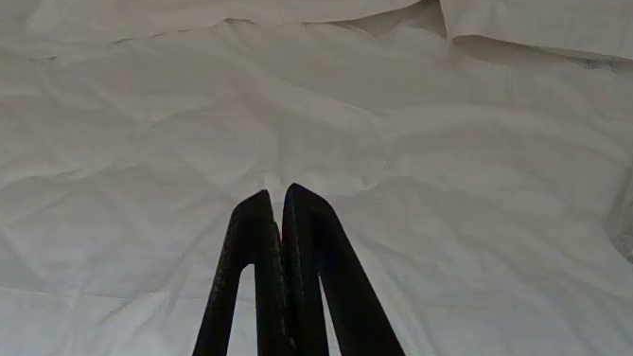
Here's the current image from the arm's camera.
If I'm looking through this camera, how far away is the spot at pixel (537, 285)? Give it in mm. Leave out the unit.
591
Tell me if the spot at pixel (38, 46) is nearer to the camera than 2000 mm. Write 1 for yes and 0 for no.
1
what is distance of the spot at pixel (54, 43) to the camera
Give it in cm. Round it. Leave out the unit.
89
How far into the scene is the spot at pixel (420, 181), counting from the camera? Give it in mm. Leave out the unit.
701
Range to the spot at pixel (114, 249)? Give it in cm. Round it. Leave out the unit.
57
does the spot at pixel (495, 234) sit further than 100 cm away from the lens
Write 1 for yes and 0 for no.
0
